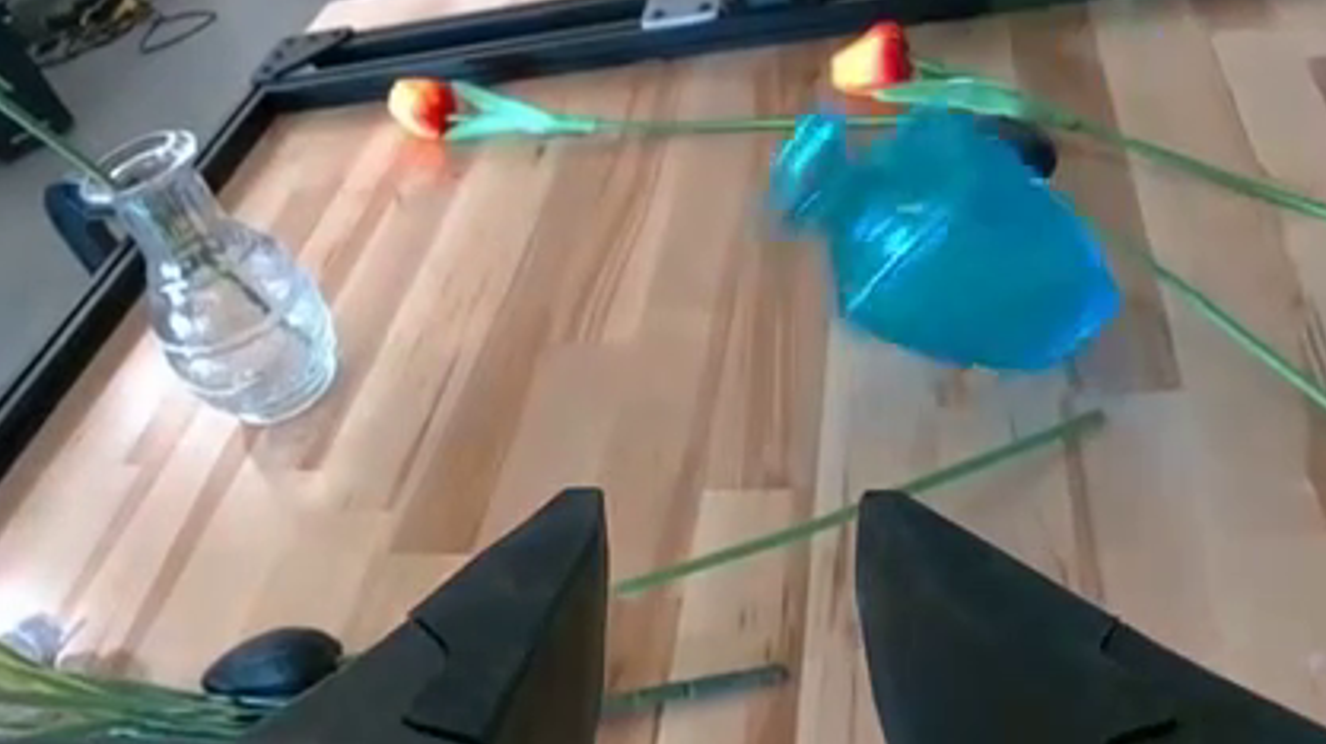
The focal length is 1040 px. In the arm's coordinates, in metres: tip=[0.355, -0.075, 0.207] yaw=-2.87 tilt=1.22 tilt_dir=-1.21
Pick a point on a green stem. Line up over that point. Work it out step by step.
Green stem: pixel (1082, 421)
Where the gripper would land: below the image
Error right in the image ~ 0.101 m
Error up in the image ~ 0.203 m
Image right, in the arm's axes = (cos(yaw), sin(yaw)) = (cos(-2.87), sin(-2.87)) = (-0.963, -0.268)
Image up, in the arm's axes = (-sin(yaw), cos(yaw)) = (0.268, -0.963)
Move = error right * image right + error up * image up = 0.101 * (-0.963, -0.268) + 0.203 * (0.268, -0.963) = (-0.043, -0.223) m
Goal = tip + move = (0.355, -0.075) + (-0.043, -0.223) = (0.312, -0.298) m
Distance to move = sqrt((-0.043)**2 + (-0.223)**2) = 0.227 m
Already lined up (within 0.02 m)? 0.227 >= 0.02, so no
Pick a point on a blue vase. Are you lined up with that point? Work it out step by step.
Blue vase: pixel (971, 271)
Where the gripper would land: below the image
Error right in the image ~ 0.065 m
Error up in the image ~ 0.208 m
Image right, in the arm's axes = (cos(yaw), sin(yaw)) = (cos(-2.87), sin(-2.87)) = (-0.963, -0.268)
Image up, in the arm's axes = (-sin(yaw), cos(yaw)) = (0.268, -0.963)
Move = error right * image right + error up * image up = 0.065 * (-0.963, -0.268) + 0.208 * (0.268, -0.963) = (-0.007, -0.218) m
Goal = tip + move = (0.355, -0.075) + (-0.007, -0.218) = (0.348, -0.293) m
Distance to move = sqrt((-0.007)**2 + (-0.218)**2) = 0.218 m
Lined up (within 0.02 m)? 0.218 >= 0.02, so no
